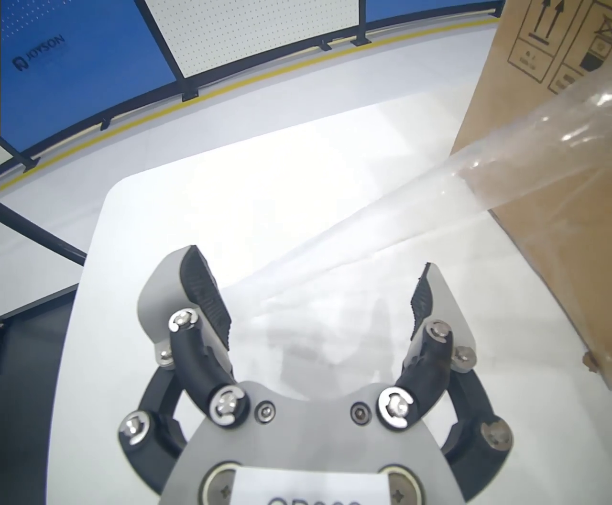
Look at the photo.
| depth at point (132, 101) | 1650 mm |
| point (88, 378) z distance from camera | 186 mm |
| point (321, 177) z-depth | 260 mm |
| point (130, 181) rearward offset from point (353, 204) | 78 mm |
| foreground pick, point (408, 7) vs point (249, 244) | point (249, 244) |
| dist point (321, 177) to point (88, 378) | 295 mm |
